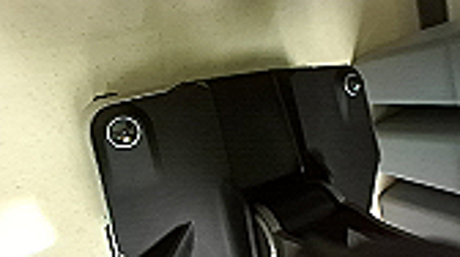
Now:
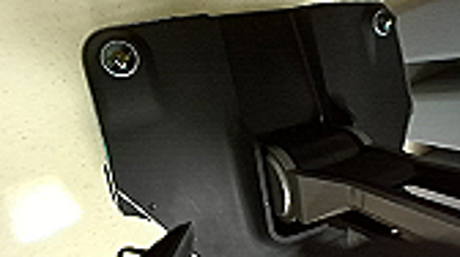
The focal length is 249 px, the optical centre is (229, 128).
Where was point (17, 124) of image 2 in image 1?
[11, 174]
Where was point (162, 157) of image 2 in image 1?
[161, 217]
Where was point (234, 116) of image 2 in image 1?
[225, 176]
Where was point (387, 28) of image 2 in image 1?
[357, 90]
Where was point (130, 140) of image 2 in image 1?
[131, 204]
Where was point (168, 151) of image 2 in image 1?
[166, 212]
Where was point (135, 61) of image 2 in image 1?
[137, 133]
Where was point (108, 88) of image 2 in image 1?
[112, 159]
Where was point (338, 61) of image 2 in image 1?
[315, 119]
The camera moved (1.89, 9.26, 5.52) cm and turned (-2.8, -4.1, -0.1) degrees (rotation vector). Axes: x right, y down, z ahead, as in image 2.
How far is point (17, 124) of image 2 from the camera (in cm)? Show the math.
In image 1: (11, 174)
Lens distortion: small
Without the rotation = (11, 174) rotated by (2.8, 4.1, 0.1) degrees = (42, 159)
Shift in y = 159 - 124 = 35 px
Pixels from centre = 159 - 128 = 31 px
Depth = (focal length * move down - pixels from centre * move ahead) / shift = (249 * 9.26 - 31 * 5.52) / 35 = (2305.74 - 171.12) / 35 = 2134.62 / 35 = 61.0 cm
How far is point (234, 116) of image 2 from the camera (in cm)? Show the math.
In image 1: (225, 176)
Lens distortion: small
Without the rotation = (225, 176) rotated by (2.8, 4.1, 0.1) degrees = (243, 164)
Shift in y = 164 - 116 = 48 px
Pixels from centre = 164 - 128 = 36 px
Depth = (focal length * move down - pixels from centre * move ahead) / shift = (249 * 9.26 - 36 * 5.52) / 48 = (2305.74 - 198.72) / 48 = 2107.02 / 48 = 43.9 cm
